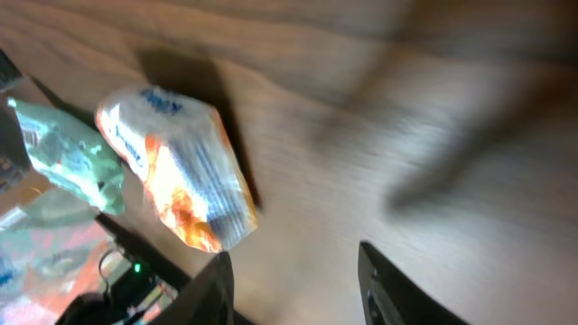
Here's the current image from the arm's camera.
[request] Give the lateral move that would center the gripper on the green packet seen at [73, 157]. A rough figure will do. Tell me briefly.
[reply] About 157mm to the left.
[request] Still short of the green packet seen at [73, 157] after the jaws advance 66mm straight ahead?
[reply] yes
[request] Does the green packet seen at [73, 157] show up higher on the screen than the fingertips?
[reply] Yes.
